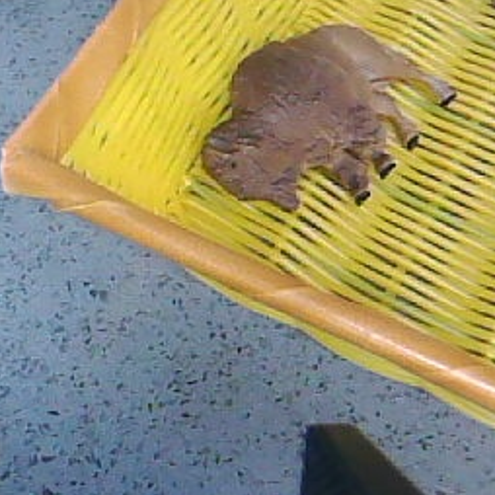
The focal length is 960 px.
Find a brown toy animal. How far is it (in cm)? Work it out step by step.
Location: (312, 102)
Edges: (236, 73), (390, 170)
Size in the image = sqrt((390 - 236)**2 + (170 - 73)**2) = 182 px
Real size ~ 5.9 cm
Depth = focal length * real size / size in the image = 960 * 5.9 / 182 = 31.1 cm
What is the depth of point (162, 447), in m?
0.290
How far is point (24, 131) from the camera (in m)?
0.251
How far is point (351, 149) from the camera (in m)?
0.311
